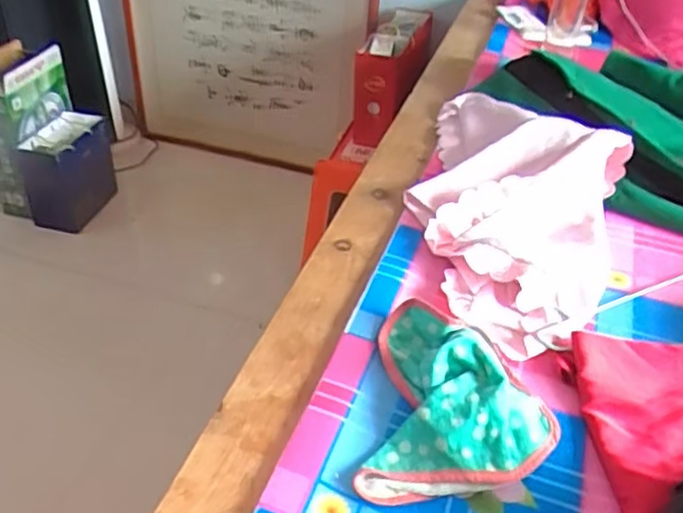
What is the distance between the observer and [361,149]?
5.758 feet

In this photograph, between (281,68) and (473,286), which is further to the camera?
(281,68)

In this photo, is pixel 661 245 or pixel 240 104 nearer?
pixel 661 245

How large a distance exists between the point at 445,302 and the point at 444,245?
8.4 centimetres

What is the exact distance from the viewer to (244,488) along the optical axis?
0.630 m

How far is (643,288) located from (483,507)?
0.438m

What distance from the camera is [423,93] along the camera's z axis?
132.7cm

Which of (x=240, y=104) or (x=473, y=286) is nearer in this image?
(x=473, y=286)

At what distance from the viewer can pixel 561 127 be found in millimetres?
1073

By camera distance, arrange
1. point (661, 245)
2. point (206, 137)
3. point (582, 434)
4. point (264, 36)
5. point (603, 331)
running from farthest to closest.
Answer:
1. point (206, 137)
2. point (264, 36)
3. point (661, 245)
4. point (603, 331)
5. point (582, 434)

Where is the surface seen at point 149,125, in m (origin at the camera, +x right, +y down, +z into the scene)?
(-0.683, -0.466, 2.386)

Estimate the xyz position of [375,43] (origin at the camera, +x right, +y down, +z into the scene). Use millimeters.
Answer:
(80, -502, 1581)

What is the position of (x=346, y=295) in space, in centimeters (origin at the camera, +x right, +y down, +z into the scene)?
(0.7, 4.8, 83.5)

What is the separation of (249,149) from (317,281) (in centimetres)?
149.7

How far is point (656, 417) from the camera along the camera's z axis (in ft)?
2.364

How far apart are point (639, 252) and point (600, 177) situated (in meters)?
0.134

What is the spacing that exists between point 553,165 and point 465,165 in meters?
0.134

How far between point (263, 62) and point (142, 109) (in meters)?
0.573

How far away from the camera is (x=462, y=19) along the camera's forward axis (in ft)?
5.247

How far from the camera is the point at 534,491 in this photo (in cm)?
65.6

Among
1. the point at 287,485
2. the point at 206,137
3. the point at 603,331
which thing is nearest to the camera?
the point at 287,485

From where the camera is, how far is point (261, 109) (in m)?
2.147

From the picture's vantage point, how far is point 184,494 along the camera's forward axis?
24.52 inches
